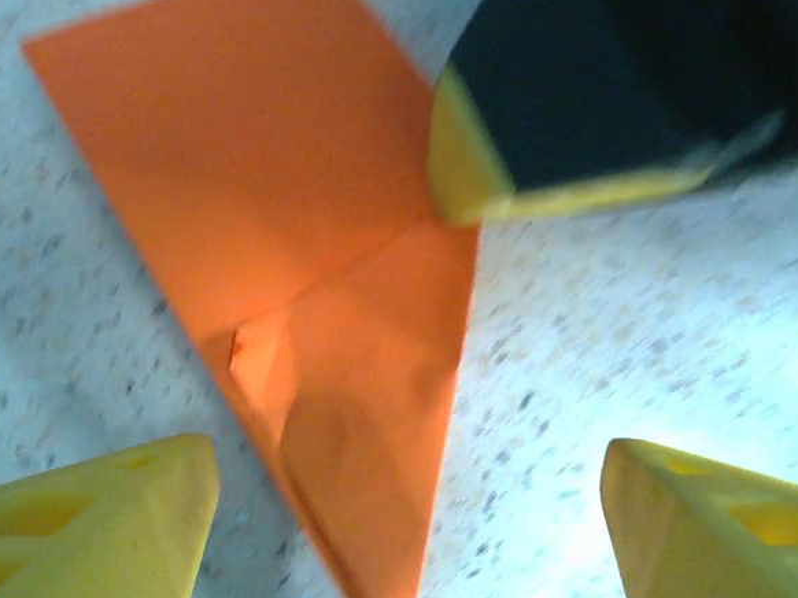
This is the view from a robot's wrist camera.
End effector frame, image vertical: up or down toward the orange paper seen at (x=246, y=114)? Up
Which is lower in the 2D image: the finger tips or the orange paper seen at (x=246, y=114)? The finger tips
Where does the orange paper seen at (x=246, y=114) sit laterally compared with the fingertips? 5.1 centimeters to the left
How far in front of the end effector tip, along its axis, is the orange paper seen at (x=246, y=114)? 10.2 centimeters
